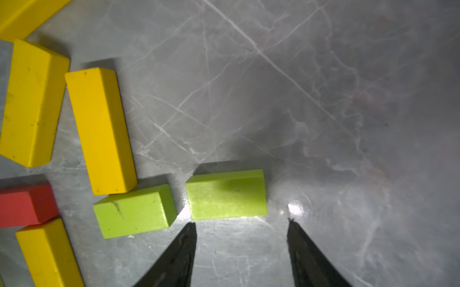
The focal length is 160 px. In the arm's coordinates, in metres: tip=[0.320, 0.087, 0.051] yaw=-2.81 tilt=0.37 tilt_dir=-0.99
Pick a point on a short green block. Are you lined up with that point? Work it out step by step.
Short green block: at (229, 194)
Spot straight below the gripper: (240, 208)
Error right in the picture ≈ -0.009 m
Error up in the picture ≈ 0.010 m
Picture right, in the arm's axes = (cos(yaw), sin(yaw)) = (cos(-2.81), sin(-2.81)) = (-0.946, -0.326)
Picture up, in the arm's axes = (-sin(yaw), cos(yaw)) = (0.326, -0.946)
Move = error right × picture right + error up × picture up = -0.009 × (-0.946, -0.326) + 0.010 × (0.326, -0.946) = (0.012, -0.007) m
Goal = tip + move = (0.320, 0.087) + (0.012, -0.007) = (0.332, 0.080) m
Length of the move = √(0.012² + (-0.007)²) = 0.014 m
Lined up (within 0.02 m)? 0.014 < 0.02, so yes
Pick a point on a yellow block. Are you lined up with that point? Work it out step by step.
Yellow block: at (93, 84)
Spot straight below the gripper: (240, 208)
Error right in the picture ≈ -0.109 m
Error up in the picture ≈ 0.085 m
Picture right, in the arm's axes = (cos(yaw), sin(yaw)) = (cos(-2.81), sin(-2.81)) = (-0.946, -0.326)
Picture up, in the arm's axes = (-sin(yaw), cos(yaw)) = (0.326, -0.946)
Move = error right × picture right + error up × picture up = -0.109 × (-0.946, -0.326) + 0.085 × (0.326, -0.946) = (0.131, -0.045) m
Goal = tip + move = (0.320, 0.087) + (0.131, -0.045) = (0.451, 0.042) m
Length of the move = √(0.131² + (-0.045)²) = 0.139 m
Lined up (within 0.02 m)? 0.139 ≥ 0.02, so no
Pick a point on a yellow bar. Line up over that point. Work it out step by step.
Yellow bar: at (45, 244)
Spot straight below the gripper: (240, 208)
Error right in the picture ≈ -0.171 m
Error up in the picture ≈ -0.040 m
Picture right, in the arm's axes = (cos(yaw), sin(yaw)) = (cos(-2.81), sin(-2.81)) = (-0.946, -0.326)
Picture up, in the arm's axes = (-sin(yaw), cos(yaw)) = (0.326, -0.946)
Move = error right × picture right + error up × picture up = -0.171 × (-0.946, -0.326) + (-0.040) × (0.326, -0.946) = (0.149, 0.094) m
Goal = tip + move = (0.320, 0.087) + (0.149, 0.094) = (0.469, 0.181) m
Length of the move = √(0.149² + 0.094²) = 0.176 m
Lined up to begin with (within 0.02 m)? 0.176 ≥ 0.02, so no
